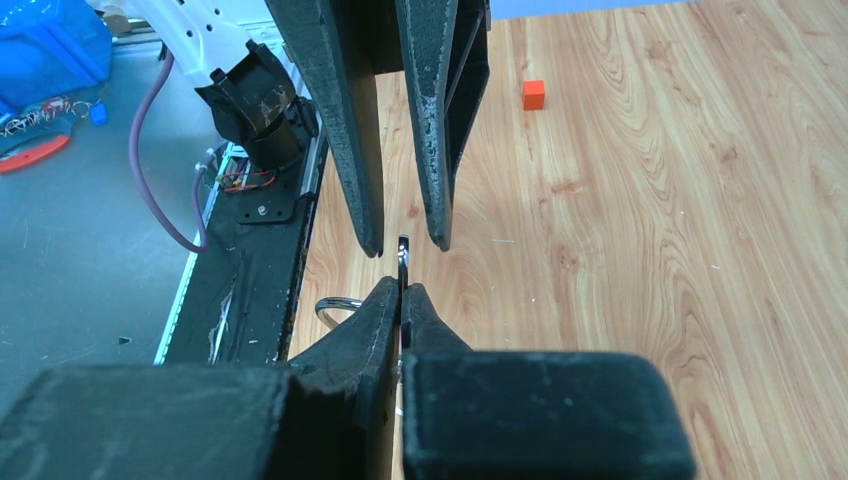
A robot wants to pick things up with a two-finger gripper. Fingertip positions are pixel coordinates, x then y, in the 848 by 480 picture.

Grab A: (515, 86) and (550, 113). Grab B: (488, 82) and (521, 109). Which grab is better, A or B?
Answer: A

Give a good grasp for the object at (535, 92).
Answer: [[514, 99], [551, 98]]

